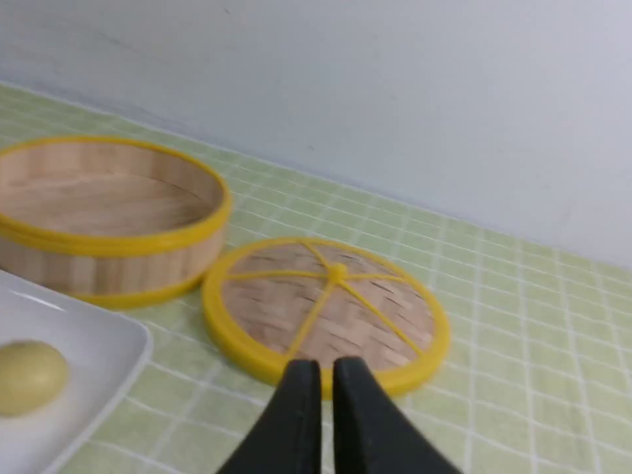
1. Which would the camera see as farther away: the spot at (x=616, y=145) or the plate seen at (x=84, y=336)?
the spot at (x=616, y=145)
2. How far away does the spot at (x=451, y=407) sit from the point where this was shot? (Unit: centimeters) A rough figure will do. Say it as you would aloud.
forty-six centimetres
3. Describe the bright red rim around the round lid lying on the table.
The rim of the round lid is yellow, not red.
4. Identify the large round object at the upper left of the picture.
It is a round, wood-toned basket with yellow edges, like a steamer basket.
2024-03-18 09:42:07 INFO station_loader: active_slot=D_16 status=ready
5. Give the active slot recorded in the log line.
D_16
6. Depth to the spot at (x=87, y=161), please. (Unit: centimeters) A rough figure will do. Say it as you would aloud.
sixty centimetres
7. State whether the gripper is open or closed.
Closed, or very nearly so
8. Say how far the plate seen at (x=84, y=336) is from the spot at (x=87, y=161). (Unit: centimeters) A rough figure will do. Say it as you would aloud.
twenty-three centimetres
